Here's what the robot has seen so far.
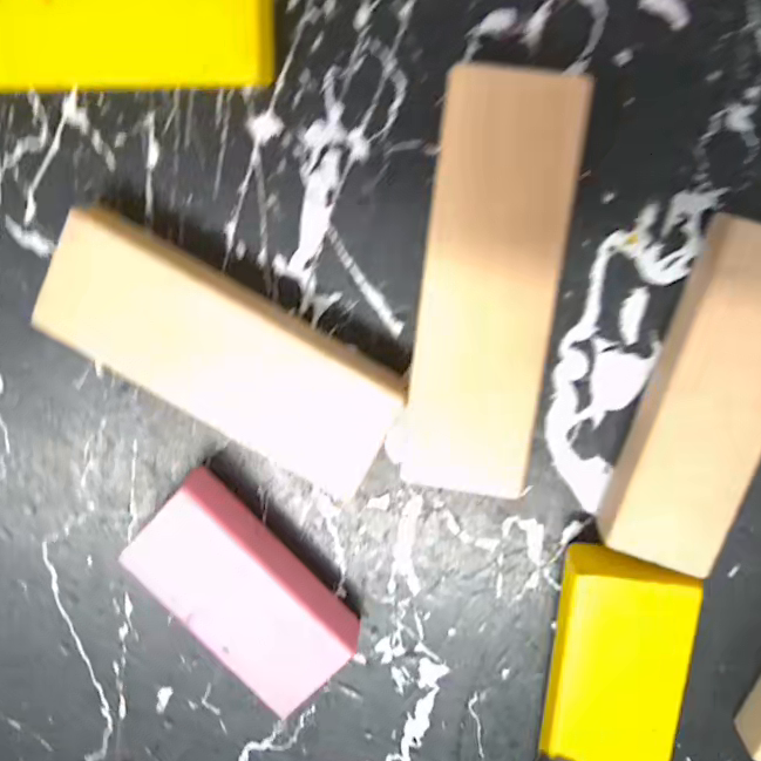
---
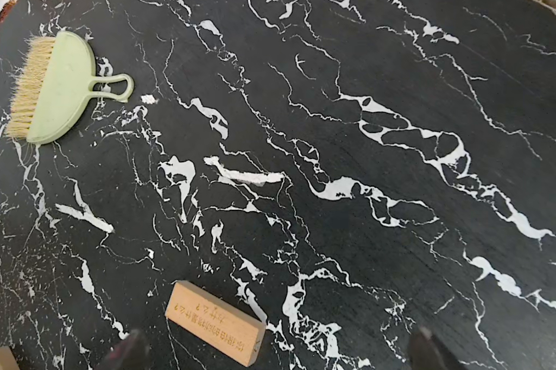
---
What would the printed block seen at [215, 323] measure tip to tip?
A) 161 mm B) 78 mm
B)

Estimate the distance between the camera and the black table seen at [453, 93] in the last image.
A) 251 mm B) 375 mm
A)

